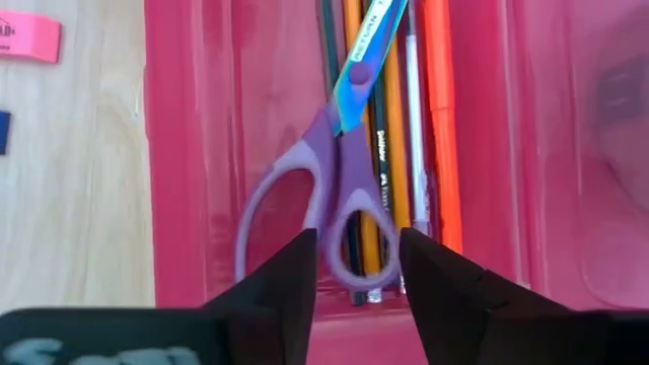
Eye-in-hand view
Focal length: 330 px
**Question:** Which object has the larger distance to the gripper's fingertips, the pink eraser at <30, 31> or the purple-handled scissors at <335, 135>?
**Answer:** the pink eraser

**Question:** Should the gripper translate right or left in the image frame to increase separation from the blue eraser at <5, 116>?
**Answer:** right

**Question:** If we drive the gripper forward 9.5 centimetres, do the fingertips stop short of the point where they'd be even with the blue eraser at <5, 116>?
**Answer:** no

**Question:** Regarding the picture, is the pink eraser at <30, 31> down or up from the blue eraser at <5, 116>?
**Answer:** up

